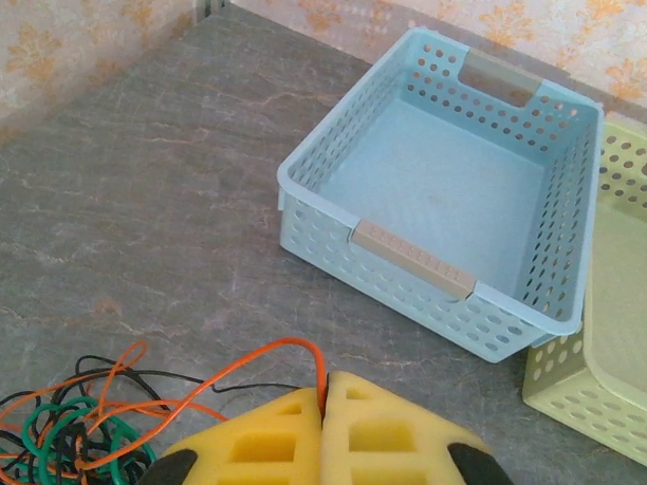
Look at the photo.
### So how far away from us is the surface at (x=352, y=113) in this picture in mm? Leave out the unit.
363

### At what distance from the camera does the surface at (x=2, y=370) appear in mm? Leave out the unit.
248

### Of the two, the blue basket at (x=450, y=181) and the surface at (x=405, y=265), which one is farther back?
blue basket at (x=450, y=181)

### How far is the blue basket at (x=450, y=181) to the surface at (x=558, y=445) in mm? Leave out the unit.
248

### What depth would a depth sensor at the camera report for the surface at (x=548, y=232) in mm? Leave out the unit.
360

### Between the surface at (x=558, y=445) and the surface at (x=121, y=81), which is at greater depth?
surface at (x=121, y=81)

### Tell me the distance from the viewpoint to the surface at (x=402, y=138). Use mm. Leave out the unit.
451

